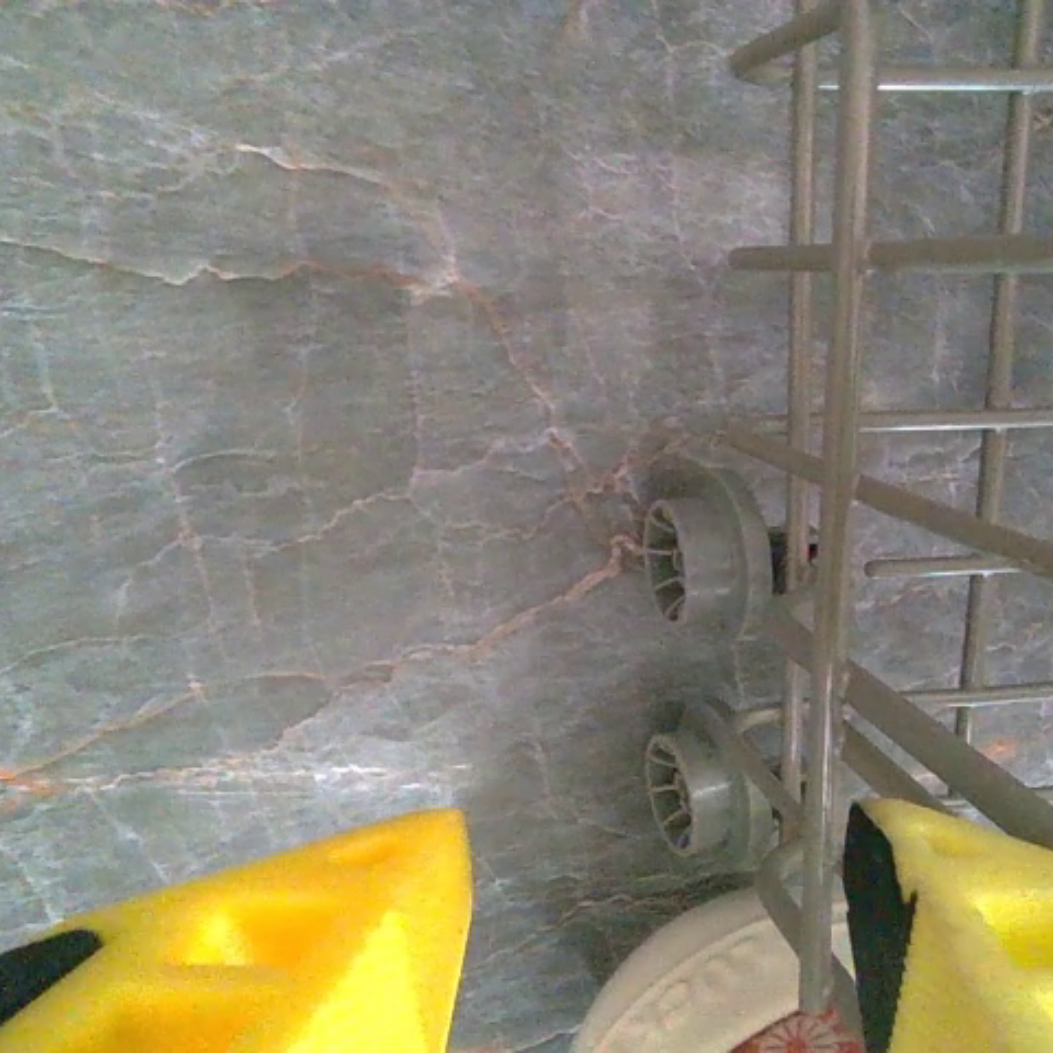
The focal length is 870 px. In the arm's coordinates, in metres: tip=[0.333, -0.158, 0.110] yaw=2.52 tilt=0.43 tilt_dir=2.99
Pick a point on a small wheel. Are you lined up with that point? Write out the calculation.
Small wheel: pixel (707, 549)
Where the gripper would land: (482, 586)
Gap right in the image: about 0.035 m
Gap up in the image: about 0.014 m
Image right, in the arm's axes = (cos(yaw), sin(yaw)) = (cos(2.52), sin(2.52)) = (-0.813, 0.582)
Image up, in the arm's axes = (-sin(yaw), cos(yaw)) = (-0.582, -0.813)
Move = gap right * image right + gap up * image up = 0.035 * (-0.813, 0.582) + 0.014 * (-0.582, -0.813) = (-0.037, 0.009) m
Target = tip + move = (0.333, -0.158) + (-0.037, 0.009) = (0.296, -0.149) m
Length of the move = sqrt((-0.037)^2 + 0.009^2) = 0.038 m
Lined up (within 0.02 m)? 0.038 >= 0.02, so no
